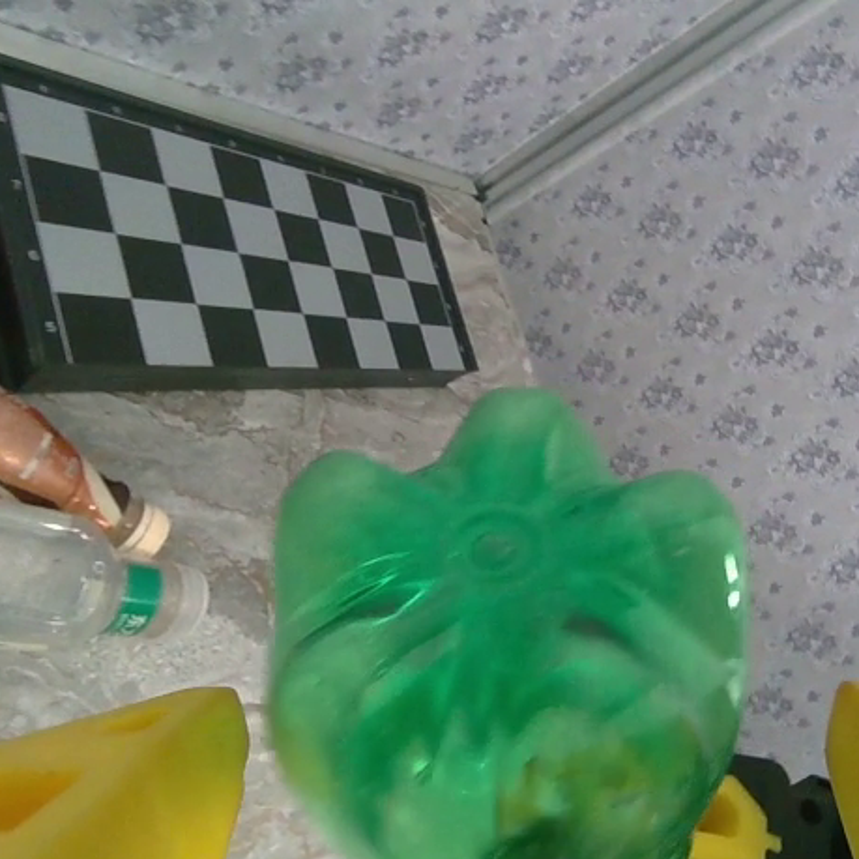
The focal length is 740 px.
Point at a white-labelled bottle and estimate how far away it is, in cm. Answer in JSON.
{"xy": [17, 575], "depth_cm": 30.4}
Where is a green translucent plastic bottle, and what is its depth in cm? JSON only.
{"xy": [483, 785], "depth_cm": 9.7}
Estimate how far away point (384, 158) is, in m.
0.735
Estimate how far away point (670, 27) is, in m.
0.702
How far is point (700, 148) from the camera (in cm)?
75.2
